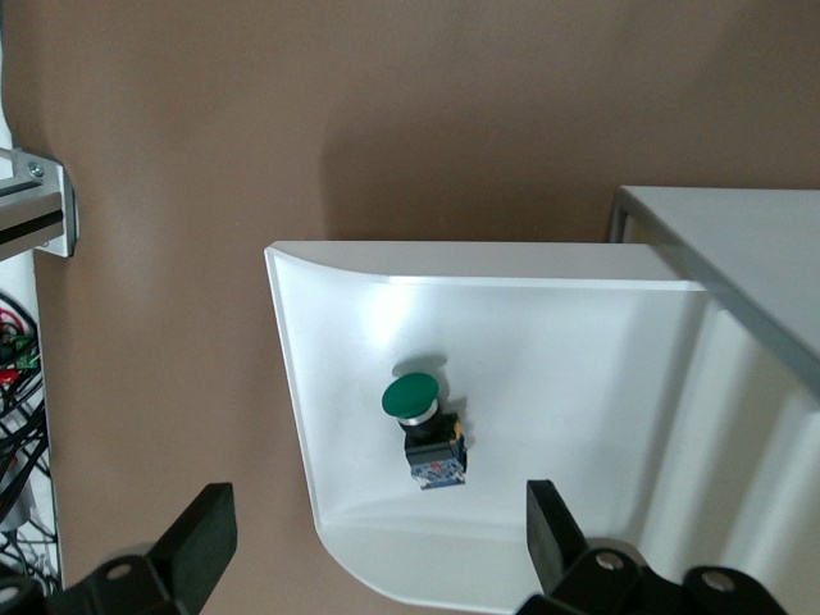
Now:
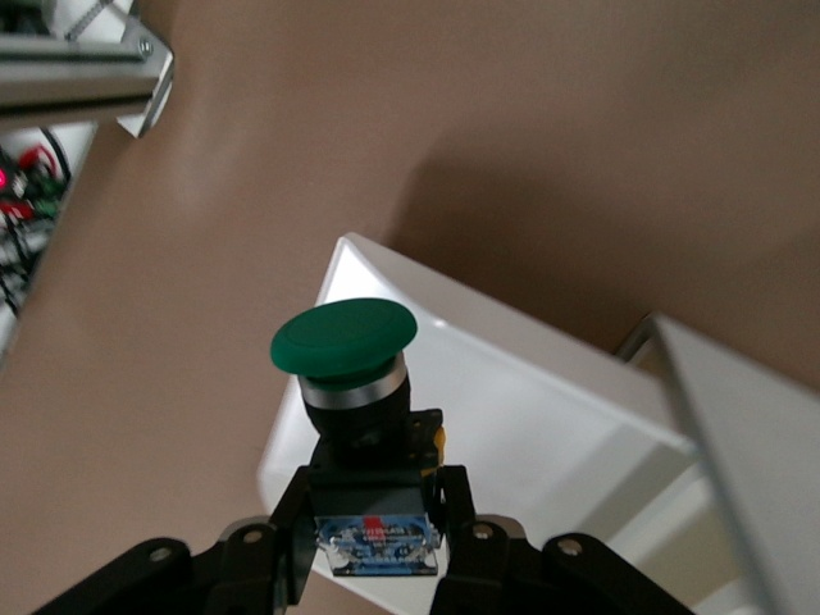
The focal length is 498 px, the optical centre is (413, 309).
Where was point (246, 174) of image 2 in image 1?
[177, 243]
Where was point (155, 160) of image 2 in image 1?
[94, 270]
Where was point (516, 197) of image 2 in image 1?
[428, 138]
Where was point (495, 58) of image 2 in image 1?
[338, 14]
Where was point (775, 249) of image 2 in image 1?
[710, 58]
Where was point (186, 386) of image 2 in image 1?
[224, 474]
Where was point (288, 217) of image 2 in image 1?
[233, 264]
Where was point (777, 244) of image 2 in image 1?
[708, 52]
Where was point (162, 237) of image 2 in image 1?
[134, 340]
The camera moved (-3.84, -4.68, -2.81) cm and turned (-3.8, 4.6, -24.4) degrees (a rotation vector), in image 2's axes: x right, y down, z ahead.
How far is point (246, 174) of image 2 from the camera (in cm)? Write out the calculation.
Match in image 1: (177, 243)
Lens distortion: small
Without the rotation = (177, 243) rotated by (3.8, -4.6, 24.4) degrees = (182, 101)
Parallax in y = 101 - 174 = -73 px
Pixels from centre = 101 - 309 = -208 px
Depth = (focal length × move down - pixels from centre × move ahead) / parallax = (498 × (-4.68) - (-208) × (-2.81)) / (-73) = (-2330.64 - 584.48) / (-73) = -2915.12 / (-73) = 39.9 cm
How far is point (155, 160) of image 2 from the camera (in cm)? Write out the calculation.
Match in image 1: (94, 270)
Lens distortion: small
Without the rotation = (94, 270) rotated by (3.8, -4.6, 24.4) degrees = (86, 87)
Parallax in y = 87 - 160 = -73 px
Pixels from centre = 87 - 309 = -222 px
Depth = (focal length × move down - pixels from centre × move ahead) / parallax = (498 × (-4.68) - (-222) × (-2.81)) / (-73) = (-2330.64 - 623.82) / (-73) = -2954.46 / (-73) = 40.5 cm
